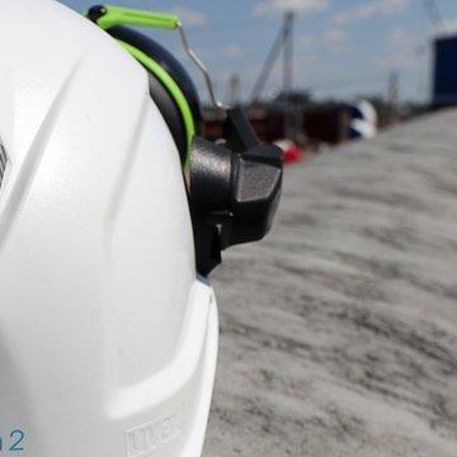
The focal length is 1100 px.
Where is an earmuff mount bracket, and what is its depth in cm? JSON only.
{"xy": [231, 189], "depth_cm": 48.1}
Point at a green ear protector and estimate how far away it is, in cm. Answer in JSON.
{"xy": [173, 92], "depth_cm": 50.1}
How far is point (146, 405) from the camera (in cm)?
41.5
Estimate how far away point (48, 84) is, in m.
0.408
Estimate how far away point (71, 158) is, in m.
0.396
